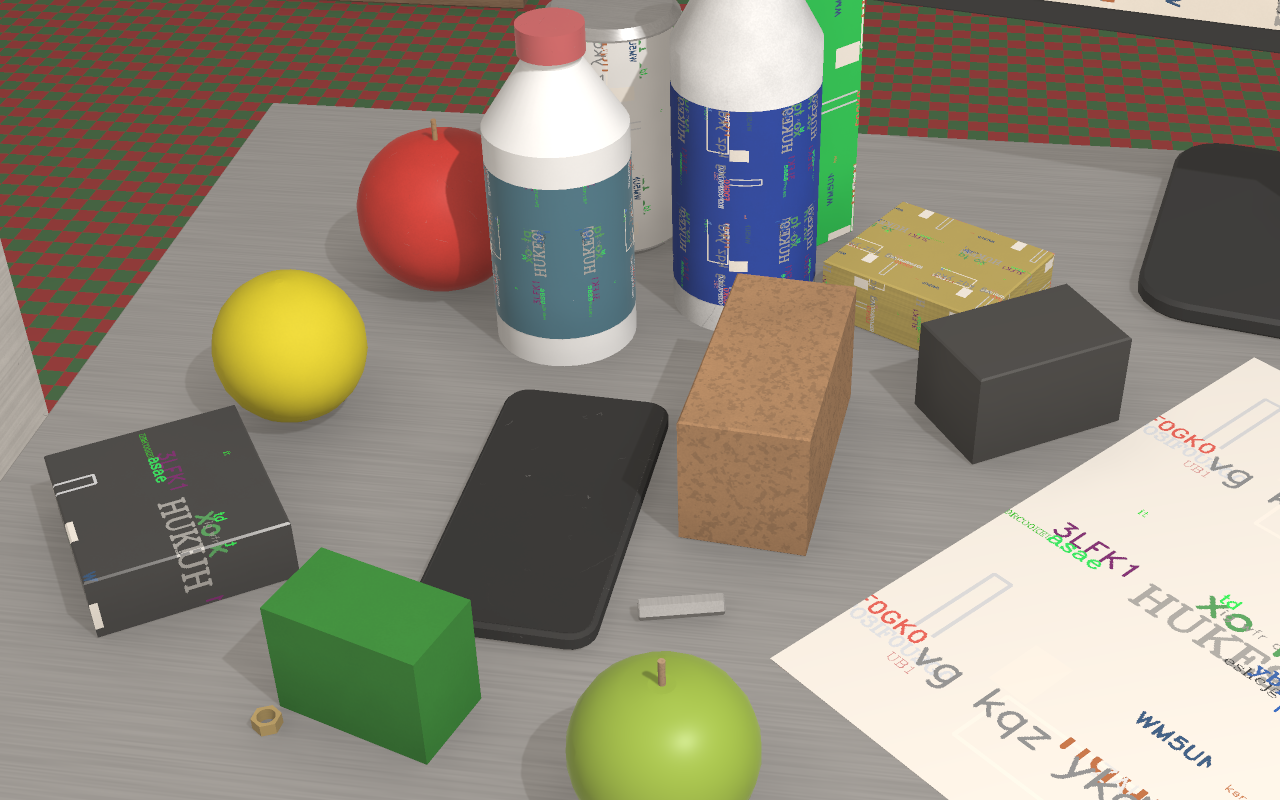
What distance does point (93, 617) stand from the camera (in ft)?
2.192

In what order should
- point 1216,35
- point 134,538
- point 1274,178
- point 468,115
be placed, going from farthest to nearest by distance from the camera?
1. point 468,115
2. point 1274,178
3. point 1216,35
4. point 134,538

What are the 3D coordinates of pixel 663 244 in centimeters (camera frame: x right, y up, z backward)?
(1.2, 7.9, -89.8)

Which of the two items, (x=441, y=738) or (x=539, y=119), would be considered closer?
(x=441, y=738)

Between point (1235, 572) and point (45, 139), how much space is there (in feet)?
8.905

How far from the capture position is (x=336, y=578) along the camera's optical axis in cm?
62.7

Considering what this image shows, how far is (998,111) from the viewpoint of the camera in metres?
3.036

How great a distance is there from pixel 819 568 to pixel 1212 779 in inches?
6.59

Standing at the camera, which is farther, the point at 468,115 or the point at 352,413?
the point at 468,115

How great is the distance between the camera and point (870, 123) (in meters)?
3.012

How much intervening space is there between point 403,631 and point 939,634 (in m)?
0.202

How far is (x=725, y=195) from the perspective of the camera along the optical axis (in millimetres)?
789

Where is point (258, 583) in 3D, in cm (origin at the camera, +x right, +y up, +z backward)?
(-14.9, -7.2, -69.3)

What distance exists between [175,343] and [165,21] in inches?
109.28

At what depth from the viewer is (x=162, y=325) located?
33.45 inches

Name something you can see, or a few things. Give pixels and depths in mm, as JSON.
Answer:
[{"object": "box", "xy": [766, 414], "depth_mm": 681}, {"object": "nut", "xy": [265, 715], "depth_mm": 637}]

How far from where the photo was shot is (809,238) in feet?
2.685

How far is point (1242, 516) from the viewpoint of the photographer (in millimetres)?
715
